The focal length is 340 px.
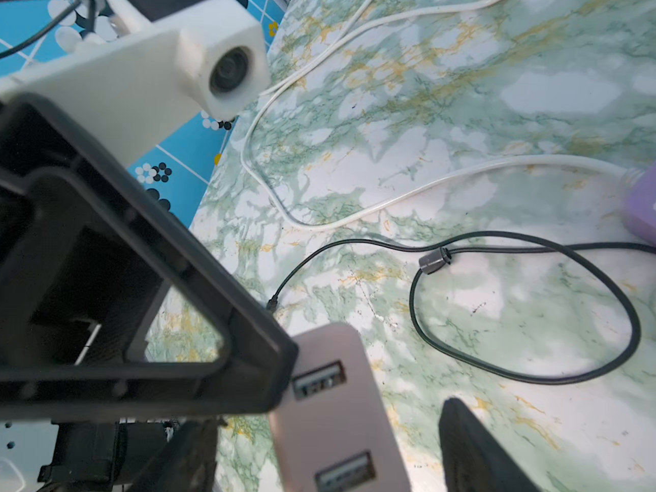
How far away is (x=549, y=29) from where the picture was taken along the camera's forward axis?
0.295 metres

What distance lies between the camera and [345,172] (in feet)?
1.324

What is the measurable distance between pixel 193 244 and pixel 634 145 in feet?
0.957

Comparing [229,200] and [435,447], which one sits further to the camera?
[229,200]

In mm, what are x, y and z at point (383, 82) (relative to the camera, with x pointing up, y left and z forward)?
(189, -68, 410)

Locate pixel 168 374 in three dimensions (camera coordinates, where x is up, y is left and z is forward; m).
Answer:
(-0.025, 0.033, 0.071)

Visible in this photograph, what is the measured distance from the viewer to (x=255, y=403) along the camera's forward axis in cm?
7.2

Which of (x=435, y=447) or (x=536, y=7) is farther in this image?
(x=536, y=7)

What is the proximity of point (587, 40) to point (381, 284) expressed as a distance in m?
0.252

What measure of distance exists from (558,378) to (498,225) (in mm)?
107

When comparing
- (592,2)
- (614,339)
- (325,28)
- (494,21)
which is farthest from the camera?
(325,28)

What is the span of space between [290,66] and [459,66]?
32.6 centimetres

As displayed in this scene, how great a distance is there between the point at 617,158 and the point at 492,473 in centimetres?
25.4

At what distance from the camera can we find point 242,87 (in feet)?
0.445

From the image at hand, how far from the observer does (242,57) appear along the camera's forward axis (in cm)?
12.6

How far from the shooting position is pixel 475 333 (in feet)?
0.858

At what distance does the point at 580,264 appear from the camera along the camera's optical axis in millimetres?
233

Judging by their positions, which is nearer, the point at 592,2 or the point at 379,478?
the point at 379,478

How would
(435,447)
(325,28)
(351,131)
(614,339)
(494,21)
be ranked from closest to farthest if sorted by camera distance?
(614,339)
(435,447)
(494,21)
(351,131)
(325,28)

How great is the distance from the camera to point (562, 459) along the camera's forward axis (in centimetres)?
21.1

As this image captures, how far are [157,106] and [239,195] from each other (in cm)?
43.5

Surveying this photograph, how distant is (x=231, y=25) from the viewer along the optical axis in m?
0.113

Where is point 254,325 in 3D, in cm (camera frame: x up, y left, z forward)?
(-1.6, 1.6, 7.4)
